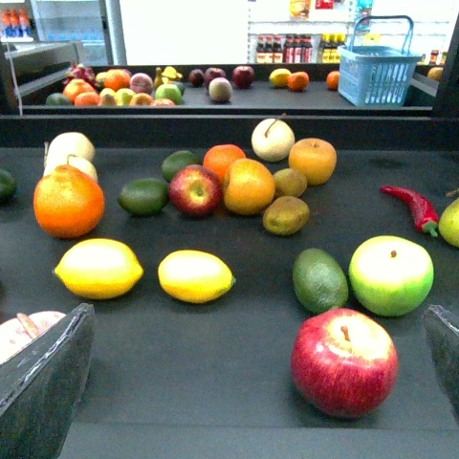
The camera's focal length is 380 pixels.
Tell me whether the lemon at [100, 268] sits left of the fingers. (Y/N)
Y.

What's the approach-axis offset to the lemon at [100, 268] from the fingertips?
The lemon at [100, 268] is 11 inches ahead.

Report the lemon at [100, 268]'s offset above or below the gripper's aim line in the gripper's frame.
It's 7 inches down in the gripper's frame.

